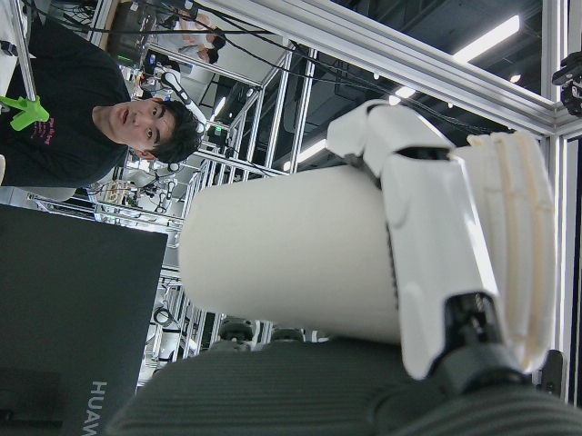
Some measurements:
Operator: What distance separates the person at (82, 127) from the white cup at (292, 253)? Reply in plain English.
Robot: Going straight from the person at (82, 127) to the white cup at (292, 253) covers 134.3 cm.
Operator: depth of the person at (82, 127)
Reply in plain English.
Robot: The person at (82, 127) sits 126.4 cm from the camera.
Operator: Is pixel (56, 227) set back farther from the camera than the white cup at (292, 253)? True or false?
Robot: True.
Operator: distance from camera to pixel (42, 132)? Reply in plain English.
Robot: The depth of pixel (42, 132) is 120.8 cm.
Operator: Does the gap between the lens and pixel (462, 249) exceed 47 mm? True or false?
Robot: True.
